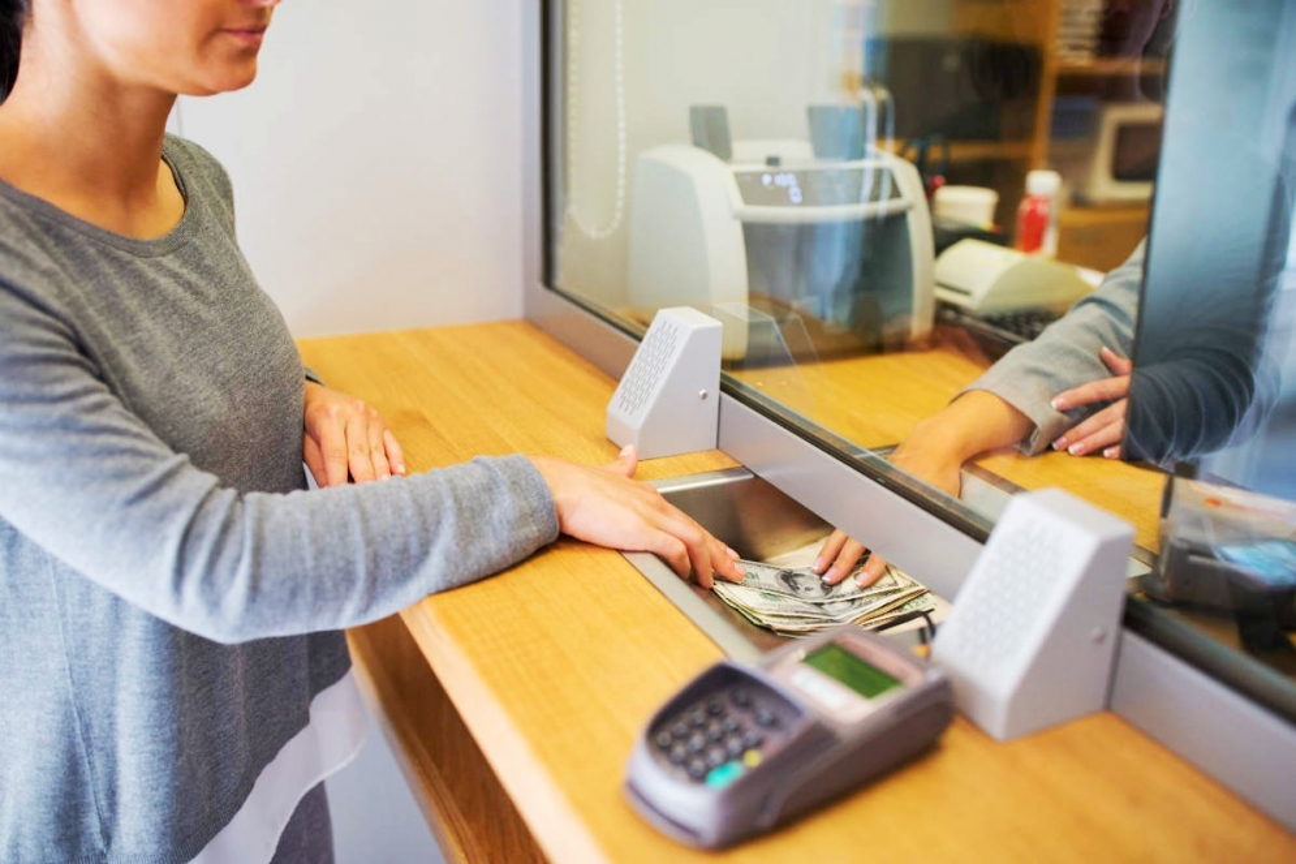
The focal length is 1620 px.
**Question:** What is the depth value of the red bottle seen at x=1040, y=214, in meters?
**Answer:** 2.076 meters.

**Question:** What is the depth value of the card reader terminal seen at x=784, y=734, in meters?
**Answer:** 0.857 meters.

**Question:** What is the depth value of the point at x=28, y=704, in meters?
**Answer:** 1.043 meters.

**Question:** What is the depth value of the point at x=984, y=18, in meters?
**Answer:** 2.536 meters.

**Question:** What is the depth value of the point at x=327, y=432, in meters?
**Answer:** 1.170 meters.

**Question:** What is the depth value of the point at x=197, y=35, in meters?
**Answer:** 1.006 meters.

